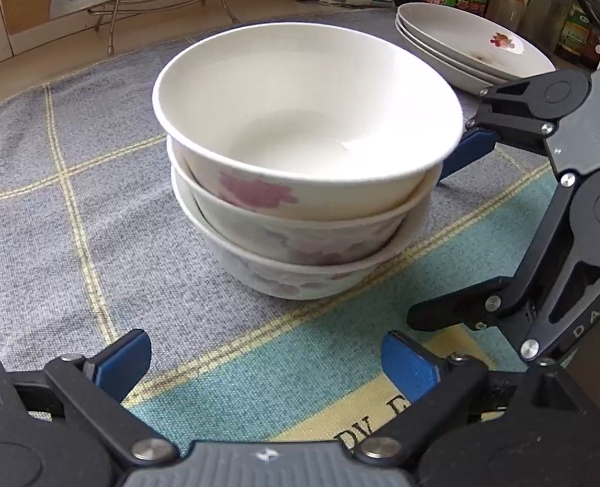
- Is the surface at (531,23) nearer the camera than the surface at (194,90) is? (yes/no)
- No.
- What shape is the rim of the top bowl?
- The rim of the top bowl is round.
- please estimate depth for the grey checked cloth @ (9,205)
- 19.3 cm.
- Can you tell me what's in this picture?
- A stack of floral-patterned white bowls sits on a cloth-covered table with white plates behind it, and black robotic grippers with blue fingertips reach in from the edges.
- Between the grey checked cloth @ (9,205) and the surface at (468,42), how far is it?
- 47.5 cm.
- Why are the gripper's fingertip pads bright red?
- They're blue, not red.
